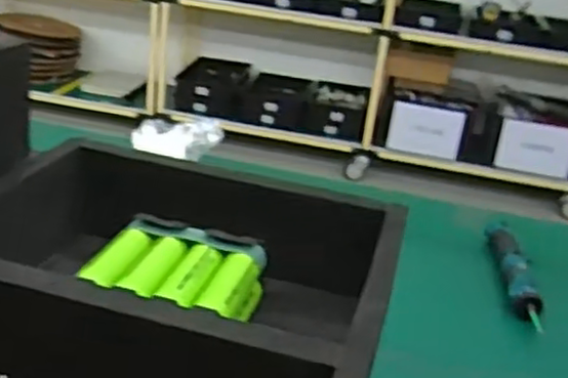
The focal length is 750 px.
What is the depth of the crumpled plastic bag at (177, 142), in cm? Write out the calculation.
Edge pixels: (130, 139), (223, 139)
Physical size parallel to the image plane ≈ 16.6 cm
Apparent size = 223 - 130 = 93 px
Distance from the camera = focal length · physical size / apparent size = 750 · 16.6 / 93 = 133.9 cm
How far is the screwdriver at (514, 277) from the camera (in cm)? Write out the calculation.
Edge pixels: (495, 223), (537, 332)
Physical size parallel to the image plane ≈ 17.6 cm
Apparent size = √((537 - 495)² + (332 - 223)²) = 117 px
Distance from the camera = focal length · physical size / apparent size = 750 · 17.6 / 117 = 112.8 cm
